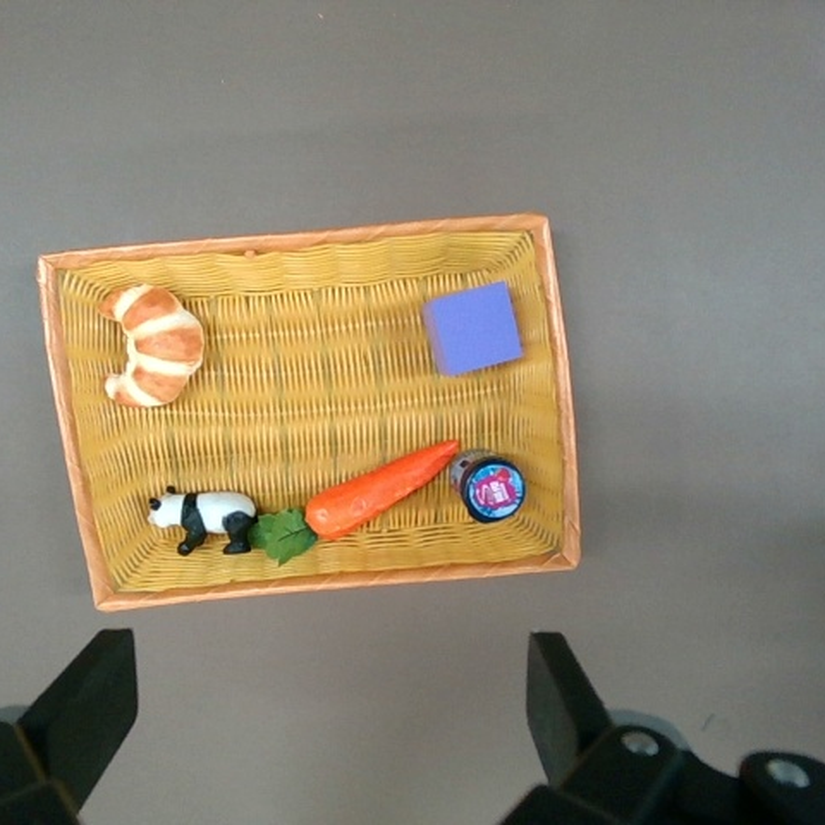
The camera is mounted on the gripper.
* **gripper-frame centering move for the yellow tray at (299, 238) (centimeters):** left by 5, then up by 17
